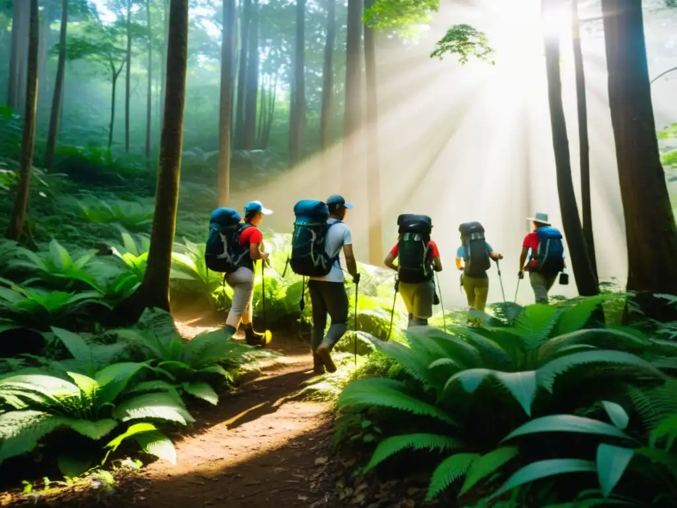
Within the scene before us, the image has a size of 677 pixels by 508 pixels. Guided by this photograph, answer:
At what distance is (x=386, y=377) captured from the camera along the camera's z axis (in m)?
4.21

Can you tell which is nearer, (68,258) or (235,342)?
(235,342)

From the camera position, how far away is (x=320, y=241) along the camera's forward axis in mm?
5629

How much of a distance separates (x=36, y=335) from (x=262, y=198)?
18149 mm

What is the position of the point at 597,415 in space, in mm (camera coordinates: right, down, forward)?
(1577, 983, 2832)

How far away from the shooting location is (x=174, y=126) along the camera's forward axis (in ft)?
22.4

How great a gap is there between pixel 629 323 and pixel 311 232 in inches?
157

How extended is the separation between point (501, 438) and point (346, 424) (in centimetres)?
120

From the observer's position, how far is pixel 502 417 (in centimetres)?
306

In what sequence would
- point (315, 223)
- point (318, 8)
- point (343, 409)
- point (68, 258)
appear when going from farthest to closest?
point (318, 8), point (68, 258), point (315, 223), point (343, 409)

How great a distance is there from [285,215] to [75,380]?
20239 millimetres

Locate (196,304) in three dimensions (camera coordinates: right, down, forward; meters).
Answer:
(-2.88, 1.02, 9.42)

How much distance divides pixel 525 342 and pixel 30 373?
4276mm

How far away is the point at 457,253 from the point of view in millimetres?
8414

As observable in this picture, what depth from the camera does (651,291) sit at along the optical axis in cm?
557

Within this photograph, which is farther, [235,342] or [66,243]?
[66,243]

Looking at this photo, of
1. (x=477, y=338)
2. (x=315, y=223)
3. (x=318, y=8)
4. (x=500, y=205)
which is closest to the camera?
(x=477, y=338)

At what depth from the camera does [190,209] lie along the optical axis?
19625mm

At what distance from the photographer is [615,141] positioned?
6016 millimetres

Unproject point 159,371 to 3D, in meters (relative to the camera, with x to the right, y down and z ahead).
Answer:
(-1.85, 1.21, 4.81)

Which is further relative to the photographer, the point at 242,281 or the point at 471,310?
the point at 242,281

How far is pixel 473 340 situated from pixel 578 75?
34.8 feet

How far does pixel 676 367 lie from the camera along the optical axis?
299 cm
